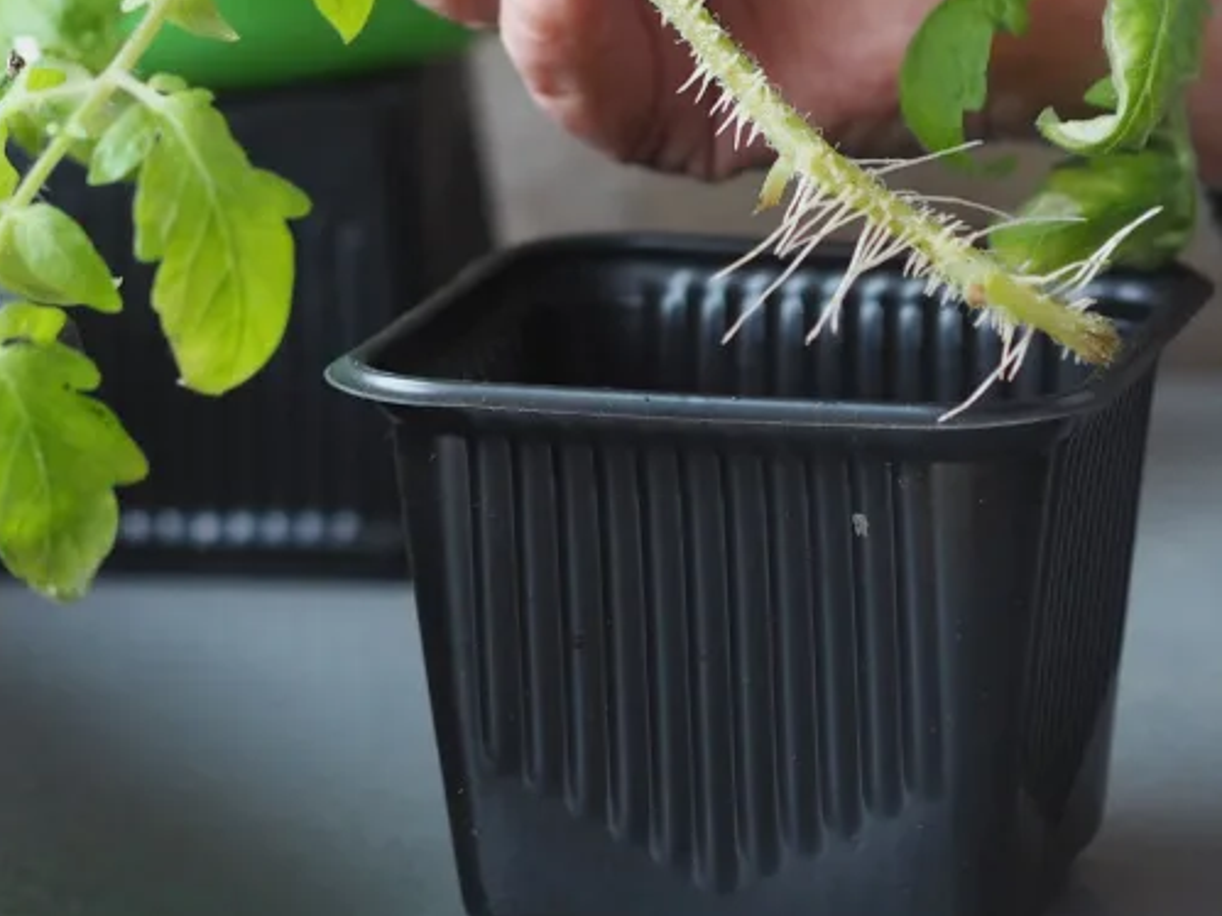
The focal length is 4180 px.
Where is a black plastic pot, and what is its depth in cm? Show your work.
Position in the image: (344, 292)
Opposite edges: (192, 571), (417, 67)
Apparent size = sqrt((417 - 192)^2 + (571 - 67)^2) = 552 px
Physical size ≈ 10.7 cm
Distance from the camera = focal length * physical size / apparent size = 4180 * 10.7 / 552 = 81.0 cm
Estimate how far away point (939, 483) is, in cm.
60.1
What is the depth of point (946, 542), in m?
0.603
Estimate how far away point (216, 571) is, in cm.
81.6
